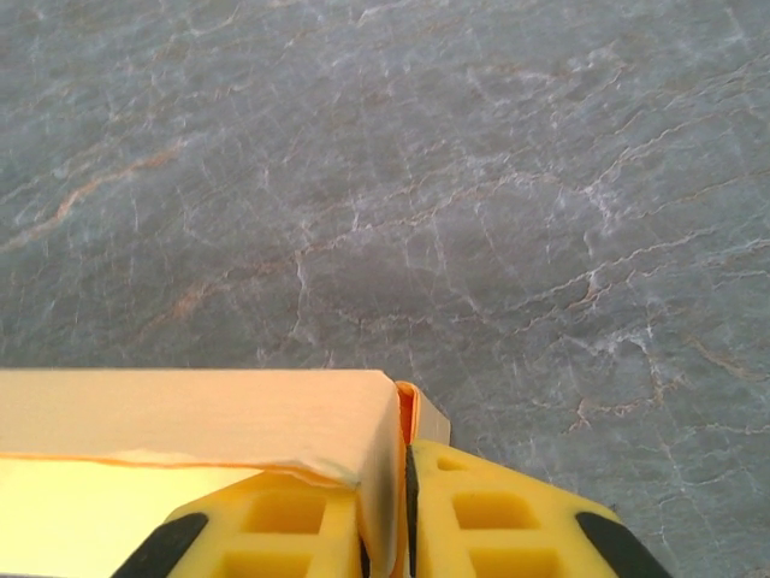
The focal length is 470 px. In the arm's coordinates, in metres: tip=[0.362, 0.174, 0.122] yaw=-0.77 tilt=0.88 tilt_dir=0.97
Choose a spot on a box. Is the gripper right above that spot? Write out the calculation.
Box: at (193, 416)
Going straight down, the gripper lands at: (391, 462)
Gap right in the image ≈ -0.037 m
Gap up in the image ≈ 0.008 m
Image right, in the arm's axes = (cos(yaw), sin(yaw)) = (cos(-0.77), sin(-0.77)) = (0.718, -0.696)
Image up, in the arm's axes = (-sin(yaw), cos(yaw)) = (0.696, 0.718)
Move = gap right * image right + gap up * image up = -0.037 * (0.718, -0.696) + 0.008 * (0.696, 0.718) = (-0.021, 0.031) m
New position = tip + move = (0.362, 0.174) + (-0.021, 0.031) = (0.341, 0.205) m
Distance to move = sqrt((-0.021)^2 + 0.031^2) = 0.037 m
Lined up (within 0.02 m)? 0.037 >= 0.02, so no
